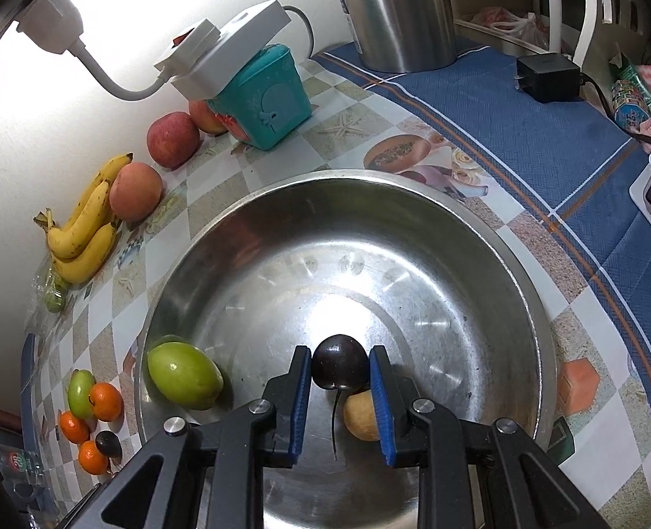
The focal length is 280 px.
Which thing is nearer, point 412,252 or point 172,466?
point 172,466

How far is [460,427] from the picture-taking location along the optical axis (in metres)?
0.062

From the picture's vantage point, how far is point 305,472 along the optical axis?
0.394ft

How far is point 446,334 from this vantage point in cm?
12.8

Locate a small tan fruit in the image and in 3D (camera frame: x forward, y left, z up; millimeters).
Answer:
(360, 414), at (106, -15, -64)

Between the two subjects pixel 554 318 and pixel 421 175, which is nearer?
pixel 554 318

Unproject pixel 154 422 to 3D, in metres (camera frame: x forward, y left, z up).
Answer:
(0.135, 0.114, -0.101)

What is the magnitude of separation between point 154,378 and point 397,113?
275 millimetres

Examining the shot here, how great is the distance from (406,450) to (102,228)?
1.303ft

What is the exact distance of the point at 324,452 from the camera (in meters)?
0.123

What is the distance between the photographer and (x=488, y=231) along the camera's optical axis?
4.40 inches

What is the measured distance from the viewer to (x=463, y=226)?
11.9 cm

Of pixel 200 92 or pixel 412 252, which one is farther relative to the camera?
pixel 200 92

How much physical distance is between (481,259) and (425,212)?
0.038 metres

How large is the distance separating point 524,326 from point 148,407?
218 millimetres

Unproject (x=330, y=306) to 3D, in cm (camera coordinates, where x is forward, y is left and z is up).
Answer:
(15.9, -0.3, -2.4)

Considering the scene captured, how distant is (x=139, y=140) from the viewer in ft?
1.080

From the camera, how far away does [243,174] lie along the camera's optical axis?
0.247 m
